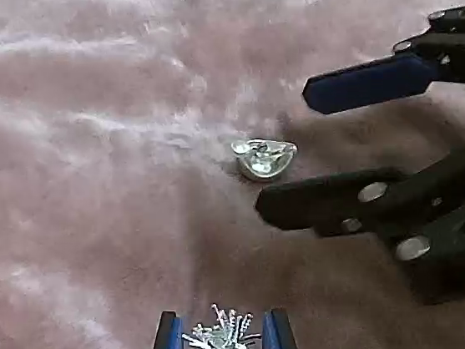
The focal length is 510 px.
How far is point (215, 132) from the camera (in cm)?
22.4
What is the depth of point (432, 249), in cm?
11.5
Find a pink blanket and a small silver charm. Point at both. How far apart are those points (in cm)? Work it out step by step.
Pink blanket: pixel (49, 85), depth ≈ 22.0 cm
Small silver charm: pixel (262, 161), depth ≈ 21.3 cm
Gap across the image ≈ 10.1 cm
Depth gap = 22.0 − 21.3 = 0.7 cm
Distance = √(gap across the image² + depth gap²) = √(10.1² + 0.7²) = 10.1 cm
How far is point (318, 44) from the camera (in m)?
0.26
